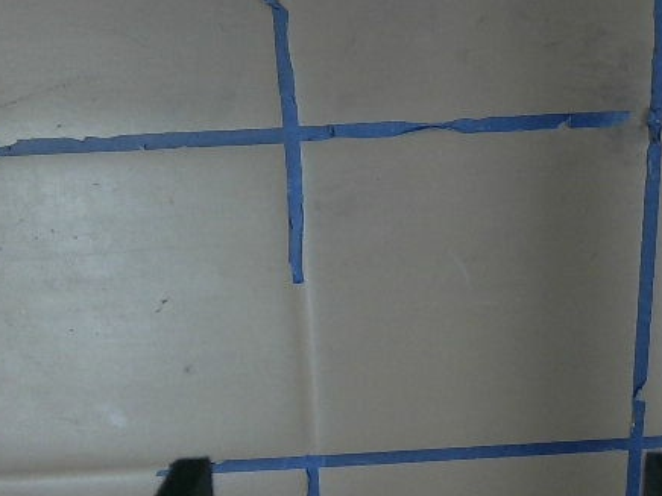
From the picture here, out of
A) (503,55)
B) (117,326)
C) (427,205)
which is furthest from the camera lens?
(117,326)

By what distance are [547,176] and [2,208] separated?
357 millimetres

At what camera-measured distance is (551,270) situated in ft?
1.55

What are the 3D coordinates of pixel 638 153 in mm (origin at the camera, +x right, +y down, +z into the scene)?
(202, -62, 447)

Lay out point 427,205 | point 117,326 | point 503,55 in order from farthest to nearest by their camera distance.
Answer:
point 117,326
point 427,205
point 503,55

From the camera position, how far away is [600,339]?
486mm

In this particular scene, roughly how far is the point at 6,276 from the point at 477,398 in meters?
0.33

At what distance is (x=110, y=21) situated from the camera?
0.43m

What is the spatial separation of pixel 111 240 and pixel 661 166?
367mm

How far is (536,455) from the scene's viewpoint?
514 mm

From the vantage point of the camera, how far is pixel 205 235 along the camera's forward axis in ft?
1.55

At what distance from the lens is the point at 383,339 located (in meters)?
0.49

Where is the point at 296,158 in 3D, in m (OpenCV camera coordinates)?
(-0.022, -0.058, 0.455)

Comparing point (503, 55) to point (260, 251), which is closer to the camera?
point (503, 55)

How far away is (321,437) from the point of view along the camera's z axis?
1.685 feet

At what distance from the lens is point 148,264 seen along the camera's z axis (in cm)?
47.9

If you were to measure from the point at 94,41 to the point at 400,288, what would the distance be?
0.25 m

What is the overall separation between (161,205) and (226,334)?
0.325 ft

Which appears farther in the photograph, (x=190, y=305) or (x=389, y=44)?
(x=190, y=305)

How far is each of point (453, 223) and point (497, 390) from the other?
12.8 centimetres

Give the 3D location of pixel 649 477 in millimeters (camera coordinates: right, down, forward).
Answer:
(65, 47, 141)

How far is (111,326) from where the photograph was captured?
0.49 m
